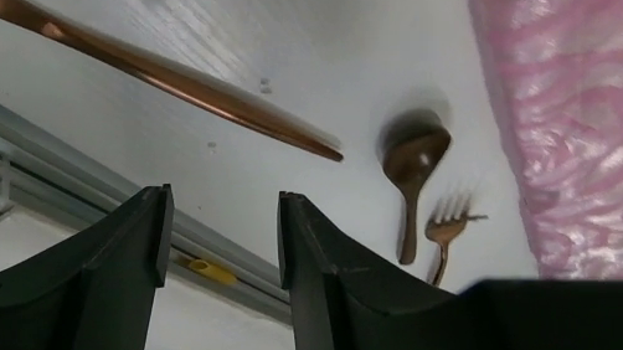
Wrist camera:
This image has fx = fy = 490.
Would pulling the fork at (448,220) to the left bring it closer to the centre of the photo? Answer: yes
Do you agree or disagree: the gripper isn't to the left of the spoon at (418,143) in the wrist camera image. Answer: disagree
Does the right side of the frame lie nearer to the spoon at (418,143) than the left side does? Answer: yes
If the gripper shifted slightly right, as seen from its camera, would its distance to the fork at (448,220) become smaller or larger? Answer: smaller
